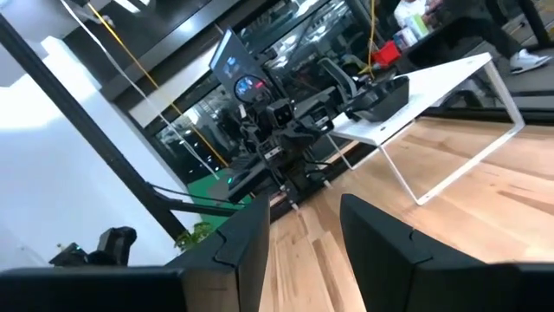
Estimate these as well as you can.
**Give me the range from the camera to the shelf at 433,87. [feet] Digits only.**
1.5

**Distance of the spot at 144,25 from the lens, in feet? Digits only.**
10.8

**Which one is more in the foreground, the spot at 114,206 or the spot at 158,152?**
spot at 114,206

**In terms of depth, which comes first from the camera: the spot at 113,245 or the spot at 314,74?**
spot at 113,245

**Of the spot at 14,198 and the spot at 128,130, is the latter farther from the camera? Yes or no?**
yes

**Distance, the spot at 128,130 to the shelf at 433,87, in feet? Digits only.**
12.3

